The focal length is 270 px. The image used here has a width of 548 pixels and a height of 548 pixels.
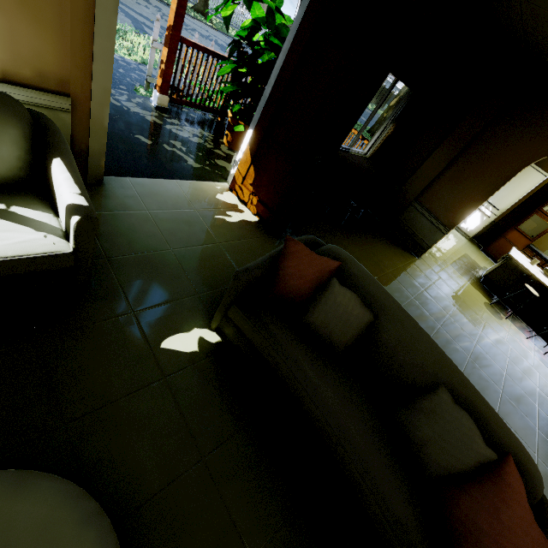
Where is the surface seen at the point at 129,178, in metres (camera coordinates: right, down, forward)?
(-1.43, -0.95, 2.72)

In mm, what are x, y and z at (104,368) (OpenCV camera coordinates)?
(-965, 537, 1556)

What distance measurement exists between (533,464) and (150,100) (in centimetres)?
542

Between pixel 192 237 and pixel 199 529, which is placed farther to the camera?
pixel 192 237

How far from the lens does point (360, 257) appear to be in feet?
13.1

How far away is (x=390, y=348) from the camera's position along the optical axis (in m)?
1.71

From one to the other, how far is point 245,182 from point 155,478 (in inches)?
114

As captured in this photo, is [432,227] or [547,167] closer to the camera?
[432,227]

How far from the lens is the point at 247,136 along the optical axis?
3.19m

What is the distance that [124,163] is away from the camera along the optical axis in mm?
2830

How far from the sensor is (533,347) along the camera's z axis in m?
4.95

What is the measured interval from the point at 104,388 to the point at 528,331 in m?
6.96

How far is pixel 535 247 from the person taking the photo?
730cm

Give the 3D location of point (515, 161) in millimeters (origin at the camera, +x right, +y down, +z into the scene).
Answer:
(3505, -1632, 3971)

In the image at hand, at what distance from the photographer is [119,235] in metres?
2.21

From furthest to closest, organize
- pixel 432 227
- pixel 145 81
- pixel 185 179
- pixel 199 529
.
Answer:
pixel 145 81
pixel 432 227
pixel 185 179
pixel 199 529

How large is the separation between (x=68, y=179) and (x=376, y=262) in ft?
12.4

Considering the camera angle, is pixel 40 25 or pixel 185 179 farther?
pixel 185 179

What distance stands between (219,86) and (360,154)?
258cm

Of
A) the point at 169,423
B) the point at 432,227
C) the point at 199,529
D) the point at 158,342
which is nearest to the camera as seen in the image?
the point at 199,529

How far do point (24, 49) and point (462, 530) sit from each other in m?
3.46

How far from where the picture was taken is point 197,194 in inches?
121

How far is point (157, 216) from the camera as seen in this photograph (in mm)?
2557
